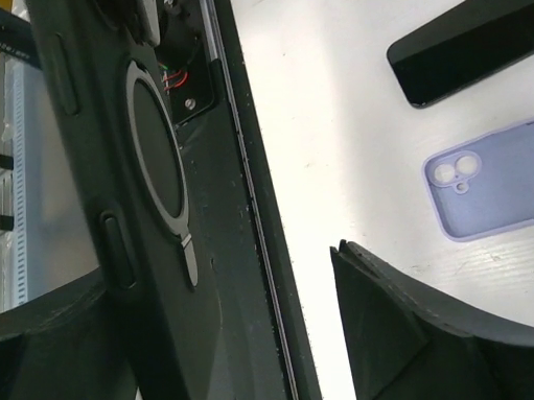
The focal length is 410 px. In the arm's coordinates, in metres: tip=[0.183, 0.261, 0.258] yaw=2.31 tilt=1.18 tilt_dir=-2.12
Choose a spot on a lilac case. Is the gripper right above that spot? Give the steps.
Lilac case: at (511, 179)
Going straight down, the gripper lands at: (245, 250)
Offset right in the picture ~ 0.083 m
Offset up in the picture ~ 0.068 m
Picture right, in the arm's axes = (cos(yaw), sin(yaw)) = (cos(2.31), sin(2.31)) = (-0.674, 0.739)
Picture up, in the arm's axes = (-sin(yaw), cos(yaw)) = (-0.739, -0.674)
Move = offset right * picture right + offset up * picture up = 0.083 * (-0.674, 0.739) + 0.068 * (-0.739, -0.674) = (-0.106, 0.016) m
New position = tip + move = (0.183, 0.261) + (-0.106, 0.016) = (0.077, 0.277) m
Distance to move = sqrt((-0.106)**2 + 0.016**2) = 0.107 m
Lined up (within 0.02 m)? 0.107 >= 0.02, so no
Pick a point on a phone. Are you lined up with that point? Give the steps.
Phone: at (530, 10)
Going straight down, the gripper lands at: (245, 250)
Offset right in the picture ~ 0.111 m
Offset up in the picture ~ 0.199 m
Picture right, in the arm's axes = (cos(yaw), sin(yaw)) = (cos(2.31), sin(2.31)) = (-0.674, 0.739)
Picture up, in the arm's axes = (-sin(yaw), cos(yaw)) = (-0.739, -0.674)
Move = offset right * picture right + offset up * picture up = 0.111 * (-0.674, 0.739) + 0.199 * (-0.739, -0.674) = (-0.222, -0.052) m
New position = tip + move = (0.183, 0.261) + (-0.222, -0.052) = (-0.039, 0.209) m
Distance to move = sqrt((-0.222)**2 + (-0.052)**2) = 0.228 m
Lined up (within 0.02 m)? 0.228 >= 0.02, so no
